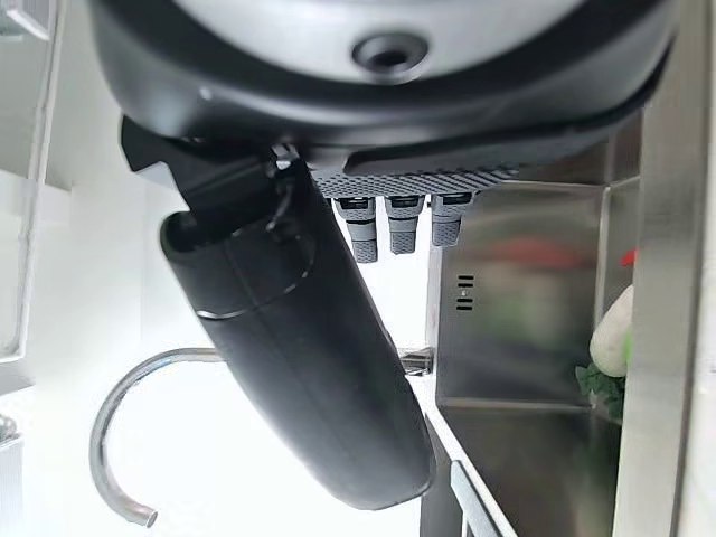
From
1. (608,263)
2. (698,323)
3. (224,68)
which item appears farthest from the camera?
(608,263)

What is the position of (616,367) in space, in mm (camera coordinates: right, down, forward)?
(265, 89, 344)

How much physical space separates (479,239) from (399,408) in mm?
375

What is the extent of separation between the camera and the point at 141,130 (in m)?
0.054

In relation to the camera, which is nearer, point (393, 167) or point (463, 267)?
point (393, 167)

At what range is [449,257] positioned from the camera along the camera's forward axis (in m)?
0.421

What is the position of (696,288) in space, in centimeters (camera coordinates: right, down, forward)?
(11.2, 0.3, 11.1)

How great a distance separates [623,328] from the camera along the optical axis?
0.337 m

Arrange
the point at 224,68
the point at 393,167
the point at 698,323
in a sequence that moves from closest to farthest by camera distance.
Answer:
the point at 224,68
the point at 393,167
the point at 698,323

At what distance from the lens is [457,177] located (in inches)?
2.88

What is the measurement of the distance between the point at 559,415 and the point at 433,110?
47.1cm

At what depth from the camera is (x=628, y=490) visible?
137 mm

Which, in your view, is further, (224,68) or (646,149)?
(646,149)

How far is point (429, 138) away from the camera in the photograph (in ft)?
0.180

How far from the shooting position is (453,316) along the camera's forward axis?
1.389 feet

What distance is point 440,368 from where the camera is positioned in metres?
0.427

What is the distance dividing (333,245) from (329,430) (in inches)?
1.60

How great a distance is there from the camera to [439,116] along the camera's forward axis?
0.166ft

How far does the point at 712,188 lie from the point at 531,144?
3.73 inches

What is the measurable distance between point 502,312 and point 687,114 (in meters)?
0.332

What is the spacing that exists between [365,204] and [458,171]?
72 millimetres

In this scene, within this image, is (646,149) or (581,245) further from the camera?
(581,245)

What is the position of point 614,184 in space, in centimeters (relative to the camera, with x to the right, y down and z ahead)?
(30.0, -11.2, 39.4)
